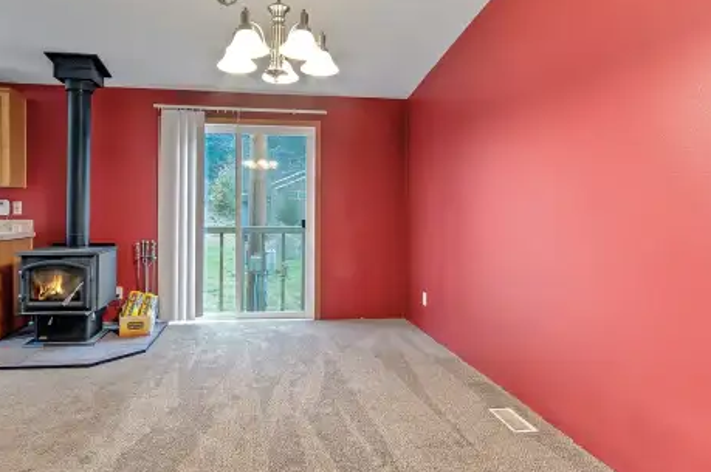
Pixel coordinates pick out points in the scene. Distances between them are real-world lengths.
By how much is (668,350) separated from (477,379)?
141 cm

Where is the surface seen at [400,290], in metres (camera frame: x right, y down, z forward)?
(0.47, 0.58, 4.77)

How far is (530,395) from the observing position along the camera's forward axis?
8.27ft

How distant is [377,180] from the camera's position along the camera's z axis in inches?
184

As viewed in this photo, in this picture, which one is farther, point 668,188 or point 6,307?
point 6,307

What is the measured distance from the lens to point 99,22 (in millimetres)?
2866

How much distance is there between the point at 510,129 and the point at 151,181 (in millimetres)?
3383

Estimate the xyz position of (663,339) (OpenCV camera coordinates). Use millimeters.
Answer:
(1136, 381, 1714)

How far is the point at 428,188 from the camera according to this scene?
4.08 meters

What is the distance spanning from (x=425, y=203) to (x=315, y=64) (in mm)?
2435

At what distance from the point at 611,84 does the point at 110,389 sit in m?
3.17

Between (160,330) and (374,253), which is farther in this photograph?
(374,253)

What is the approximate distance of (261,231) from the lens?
180 inches

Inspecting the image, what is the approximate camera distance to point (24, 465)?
1.76 meters

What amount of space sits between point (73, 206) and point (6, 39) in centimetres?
138

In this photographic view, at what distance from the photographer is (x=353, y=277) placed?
4.66 meters

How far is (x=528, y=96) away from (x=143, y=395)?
113 inches

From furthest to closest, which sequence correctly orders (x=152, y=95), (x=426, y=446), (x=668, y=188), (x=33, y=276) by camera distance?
(x=152, y=95), (x=33, y=276), (x=426, y=446), (x=668, y=188)

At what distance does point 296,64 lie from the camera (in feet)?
11.7

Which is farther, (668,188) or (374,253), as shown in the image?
(374,253)

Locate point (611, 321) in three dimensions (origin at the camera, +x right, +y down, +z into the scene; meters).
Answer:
(1.09, 0.36, 1.96)

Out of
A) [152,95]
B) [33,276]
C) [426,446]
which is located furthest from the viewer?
[152,95]

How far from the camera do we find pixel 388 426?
89.0 inches
